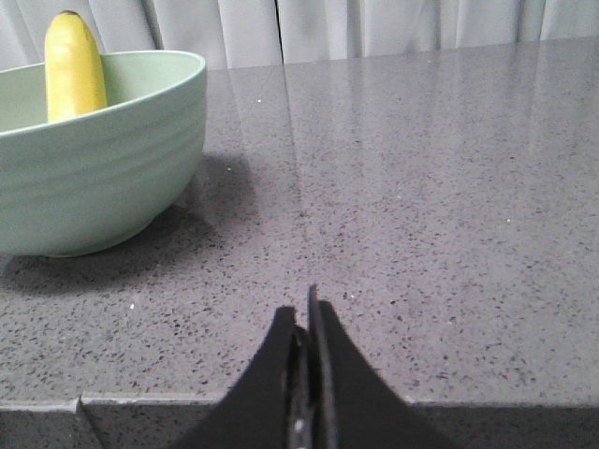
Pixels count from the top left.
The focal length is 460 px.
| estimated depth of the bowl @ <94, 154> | 0.23 m |
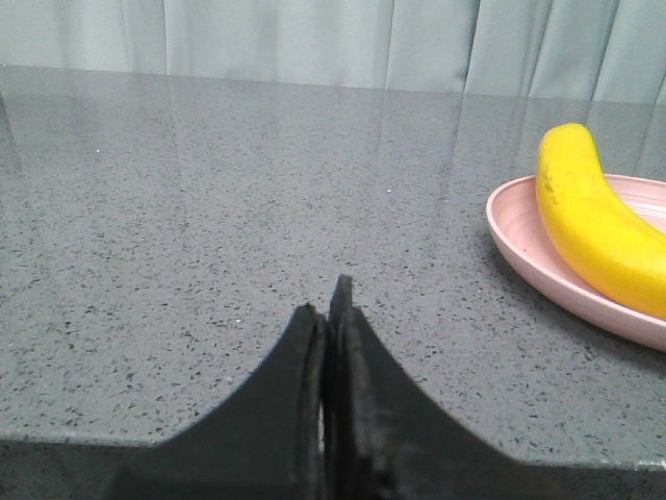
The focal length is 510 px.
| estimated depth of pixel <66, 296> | 0.25 m |
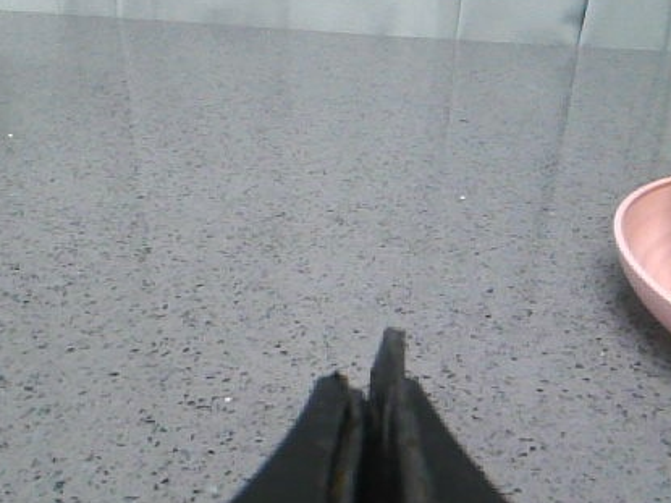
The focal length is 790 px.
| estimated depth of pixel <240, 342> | 0.27 m |
